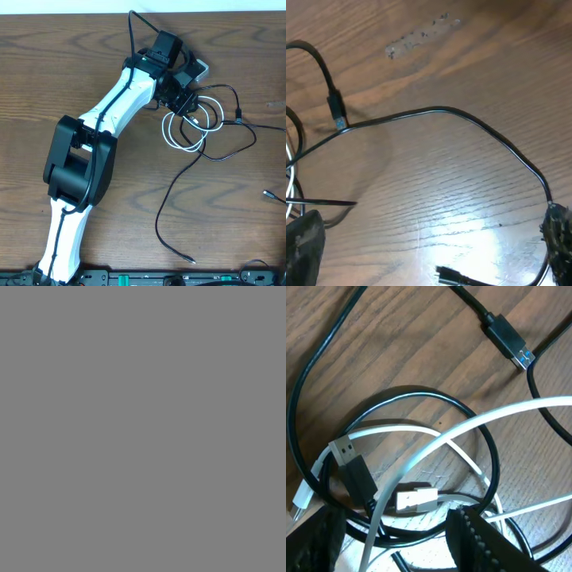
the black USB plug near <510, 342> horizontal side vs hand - Right
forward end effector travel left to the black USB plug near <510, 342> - 0.109m
